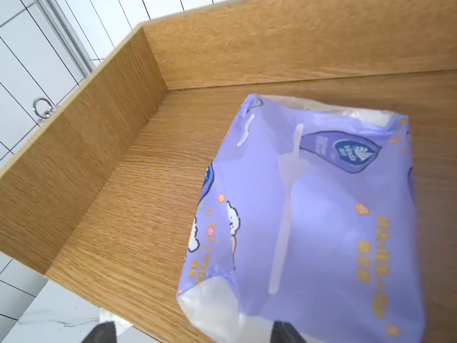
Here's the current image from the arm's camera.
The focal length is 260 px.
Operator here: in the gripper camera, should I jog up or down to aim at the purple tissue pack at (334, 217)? up
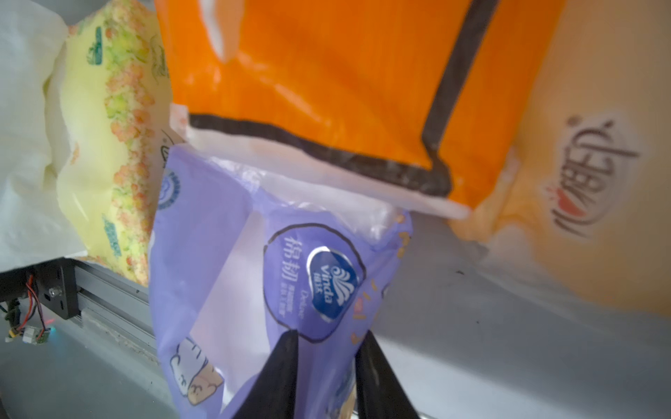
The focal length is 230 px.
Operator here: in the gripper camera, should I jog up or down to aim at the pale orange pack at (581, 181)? up
